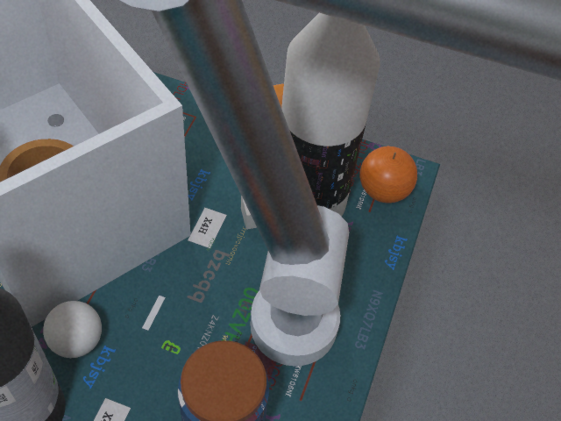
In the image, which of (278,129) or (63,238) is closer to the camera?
(278,129)

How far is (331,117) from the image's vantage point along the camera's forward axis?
71.2 centimetres

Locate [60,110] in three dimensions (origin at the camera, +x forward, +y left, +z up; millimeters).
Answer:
(948, 276, 125)

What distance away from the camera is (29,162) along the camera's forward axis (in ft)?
2.848

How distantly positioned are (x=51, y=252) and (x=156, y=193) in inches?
4.57

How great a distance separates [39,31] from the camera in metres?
0.894

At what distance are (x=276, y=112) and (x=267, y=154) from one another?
0.032 meters

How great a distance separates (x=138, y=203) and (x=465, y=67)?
6.001 feet

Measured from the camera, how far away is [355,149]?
0.778 metres

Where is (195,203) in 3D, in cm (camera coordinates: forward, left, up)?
(88.6, 9.9, 0.8)

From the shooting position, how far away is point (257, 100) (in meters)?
0.503

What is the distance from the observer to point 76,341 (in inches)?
28.85

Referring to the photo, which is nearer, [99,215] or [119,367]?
[99,215]

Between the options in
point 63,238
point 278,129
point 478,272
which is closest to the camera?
point 278,129

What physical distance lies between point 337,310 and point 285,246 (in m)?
0.182

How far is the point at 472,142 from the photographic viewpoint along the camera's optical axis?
2201mm

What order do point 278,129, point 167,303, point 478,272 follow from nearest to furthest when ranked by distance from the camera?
point 278,129 < point 167,303 < point 478,272

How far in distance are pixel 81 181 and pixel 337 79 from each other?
0.806ft

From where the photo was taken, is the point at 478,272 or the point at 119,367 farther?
the point at 478,272

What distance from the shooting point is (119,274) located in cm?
82.4

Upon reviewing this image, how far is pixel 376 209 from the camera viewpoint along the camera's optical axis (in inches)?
35.38

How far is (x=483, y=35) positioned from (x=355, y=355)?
1.514ft

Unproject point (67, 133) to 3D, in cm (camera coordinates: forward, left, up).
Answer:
(92.9, 26.2, 9.4)
